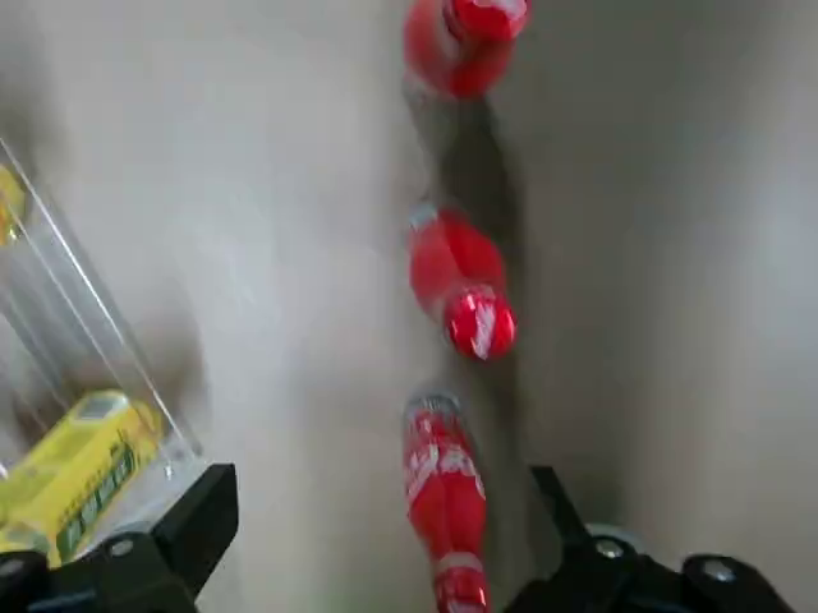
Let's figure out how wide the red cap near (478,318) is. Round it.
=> Around 1 in
